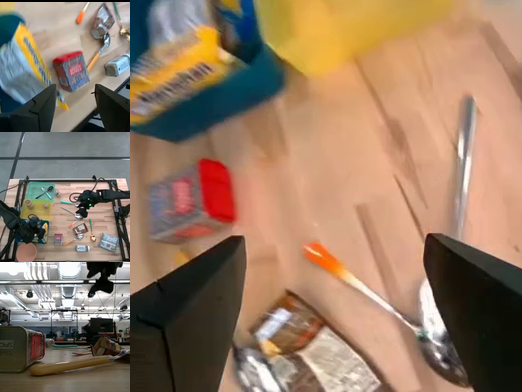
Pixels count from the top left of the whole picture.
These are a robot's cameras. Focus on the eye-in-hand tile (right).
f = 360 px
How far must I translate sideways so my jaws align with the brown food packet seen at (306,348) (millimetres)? left 14 mm
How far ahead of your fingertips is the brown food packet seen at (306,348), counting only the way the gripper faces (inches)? 5.3 in
